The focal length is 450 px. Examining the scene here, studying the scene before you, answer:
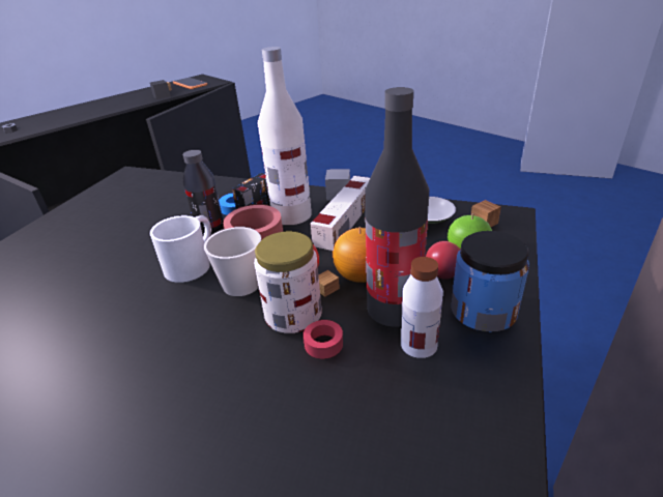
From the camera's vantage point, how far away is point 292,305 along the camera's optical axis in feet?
1.891

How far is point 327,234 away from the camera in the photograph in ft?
2.467

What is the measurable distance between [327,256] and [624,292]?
5.727 feet

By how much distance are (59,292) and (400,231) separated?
0.554 m

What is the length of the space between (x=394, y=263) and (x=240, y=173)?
1347mm

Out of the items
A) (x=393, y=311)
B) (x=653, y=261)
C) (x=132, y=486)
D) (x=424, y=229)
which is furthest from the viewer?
(x=653, y=261)

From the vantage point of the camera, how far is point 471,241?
22.57 inches

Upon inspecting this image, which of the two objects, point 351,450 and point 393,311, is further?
point 393,311

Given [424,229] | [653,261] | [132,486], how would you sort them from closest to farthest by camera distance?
[132,486]
[424,229]
[653,261]

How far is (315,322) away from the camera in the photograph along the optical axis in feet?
1.960

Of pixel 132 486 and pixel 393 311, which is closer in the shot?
pixel 132 486

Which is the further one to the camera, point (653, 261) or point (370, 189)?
point (653, 261)

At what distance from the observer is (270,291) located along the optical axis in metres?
0.568

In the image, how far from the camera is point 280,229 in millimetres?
775

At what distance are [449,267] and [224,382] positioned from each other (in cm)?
34.5

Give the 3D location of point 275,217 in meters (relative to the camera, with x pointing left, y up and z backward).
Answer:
(0.097, 0.052, -0.775)

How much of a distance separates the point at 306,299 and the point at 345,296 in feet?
0.333

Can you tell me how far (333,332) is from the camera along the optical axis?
0.593m

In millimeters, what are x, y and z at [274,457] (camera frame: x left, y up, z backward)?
(59, -214, -464)

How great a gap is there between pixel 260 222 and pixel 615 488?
0.811 meters

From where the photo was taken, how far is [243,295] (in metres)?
0.683

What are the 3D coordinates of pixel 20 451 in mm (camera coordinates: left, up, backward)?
(335, -219, -486)

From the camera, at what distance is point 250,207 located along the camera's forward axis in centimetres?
81.2
